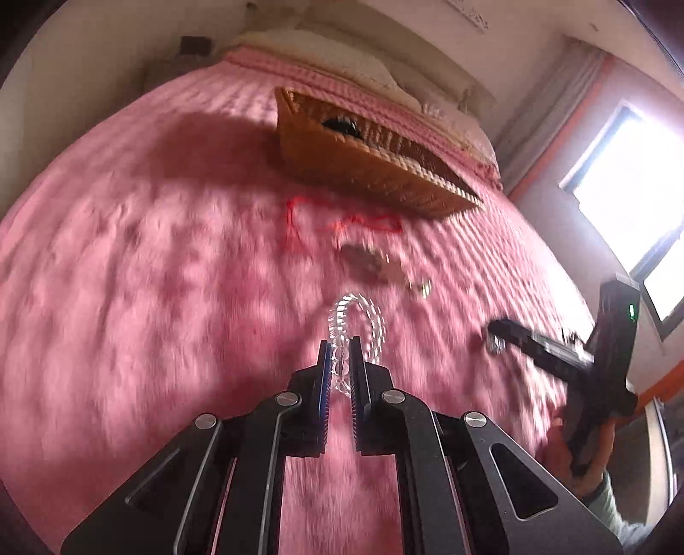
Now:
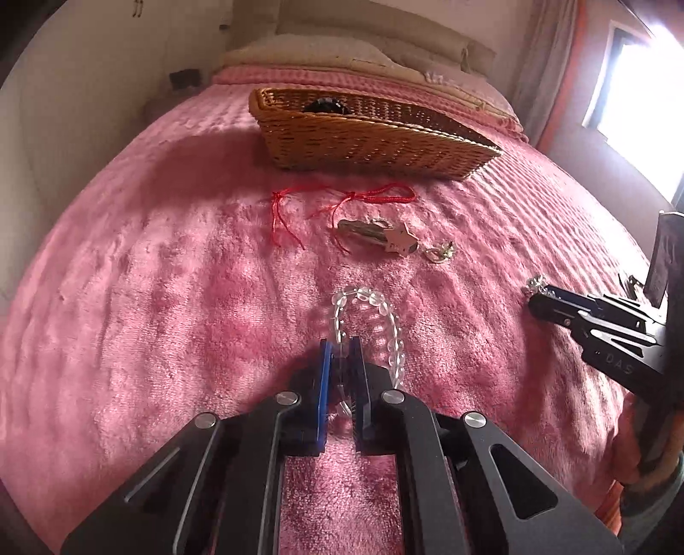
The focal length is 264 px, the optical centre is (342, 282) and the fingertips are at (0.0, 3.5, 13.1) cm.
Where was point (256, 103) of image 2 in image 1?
[287, 105]
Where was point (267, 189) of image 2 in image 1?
[280, 193]
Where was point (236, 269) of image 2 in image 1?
[252, 268]
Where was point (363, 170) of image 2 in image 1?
[362, 195]
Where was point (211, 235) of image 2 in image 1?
[227, 227]
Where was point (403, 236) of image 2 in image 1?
[396, 268]
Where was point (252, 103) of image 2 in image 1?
[282, 104]
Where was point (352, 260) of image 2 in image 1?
[351, 279]
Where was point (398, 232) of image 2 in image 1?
[392, 264]
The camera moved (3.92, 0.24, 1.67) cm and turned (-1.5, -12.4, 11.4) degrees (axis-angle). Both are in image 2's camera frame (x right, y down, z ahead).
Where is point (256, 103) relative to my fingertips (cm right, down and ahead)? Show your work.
In image 1: (287, 105)
Lens distortion: large, but it mostly cancels out here
Corrected for the turn = (287, 105) rotated by (1.5, 12.4, -11.4) degrees = (310, 110)
Parallax in x = 310 - 256 = 54 px
Pixels from centre = 310 - 342 = -32 px
Depth = (focal length * move right - pixels from centre * move ahead) / parallax = (264 * 3.92 - (-32) * 1.67) / 54 = (1034.88 - (-53.44)) / 54 = 1088.32 / 54 = 20.2 cm
Right of the camera ≈ -8.3 cm
Down from the camera ≈ -17.4 cm
Offset = (right, down, depth) - fingertips = (-8.3, -17.4, 20.2) - (0.0, 3.5, 13.1) = (-8.3, -20.9, 7.1) cm
Is that point where the fingertips would close? no
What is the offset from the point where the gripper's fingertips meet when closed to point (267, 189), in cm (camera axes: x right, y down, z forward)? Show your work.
In image 1: (280, 193)
Lens distortion: small
Corrected for the turn = (280, 193) rotated by (1.5, 12.4, -11.4) degrees = (321, 196)
Parallax in x = 321 - 267 = 54 px
Pixels from centre = 321 - 342 = -21 px
Depth = (focal length * move right - pixels from centre * move ahead) / parallax = (264 * 3.92 - (-21) * 1.67) / 54 = (1034.88 - (-35.07)) / 54 = 1069.95 / 54 = 19.8 cm
Right of the camera ≈ -6.1 cm
Down from the camera ≈ -7.5 cm
Offset = (right, down, depth) - fingertips = (-6.1, -7.5, 19.8) - (0.0, 3.5, 13.1) = (-6.1, -11.0, 6.7) cm
Is that point where the fingertips would close? no
